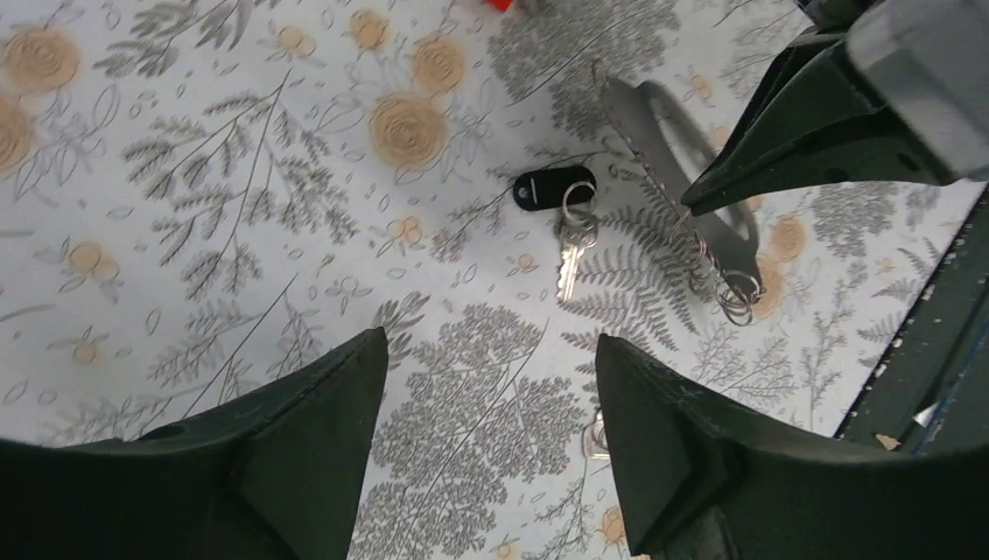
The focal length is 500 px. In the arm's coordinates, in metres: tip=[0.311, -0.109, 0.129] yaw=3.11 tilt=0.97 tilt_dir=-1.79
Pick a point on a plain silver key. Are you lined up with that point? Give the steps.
Plain silver key: at (579, 224)
Where the gripper would land if lowered straight down: (431, 336)
Gap right in the picture ≈ 0.084 m
Gap up in the picture ≈ 0.064 m
Picture right, in the arm's axes = (cos(yaw), sin(yaw)) = (cos(3.11), sin(3.11)) = (-1.000, 0.032)
Picture up, in the arm's axes = (-sin(yaw), cos(yaw)) = (-0.032, -1.000)
Move = gap right * picture right + gap up * picture up = 0.084 * (-1.000, 0.032) + 0.064 * (-0.032, -1.000) = (-0.086, -0.061) m
Target = tip + move = (0.311, -0.109) + (-0.086, -0.061) = (0.225, -0.170) m
Length of the move = sqrt((-0.086)^2 + (-0.061)^2) = 0.105 m
Lined up (within 0.02 m)? 0.105 >= 0.02, so no
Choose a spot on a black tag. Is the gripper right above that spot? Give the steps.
Black tag: at (540, 186)
Where the gripper would land if lowered straight down: (431, 336)
Gap right in the picture ≈ 0.057 m
Gap up in the picture ≈ 0.083 m
Picture right, in the arm's axes = (cos(yaw), sin(yaw)) = (cos(3.11), sin(3.11)) = (-1.000, 0.032)
Picture up, in the arm's axes = (-sin(yaw), cos(yaw)) = (-0.032, -1.000)
Move = gap right * picture right + gap up * picture up = 0.057 * (-1.000, 0.032) + 0.083 * (-0.032, -1.000) = (-0.060, -0.081) m
Target = tip + move = (0.311, -0.109) + (-0.060, -0.081) = (0.251, -0.190) m
Length of the move = sqrt((-0.060)^2 + (-0.081)^2) = 0.101 m
Lined up (within 0.02 m)? 0.101 >= 0.02, so no
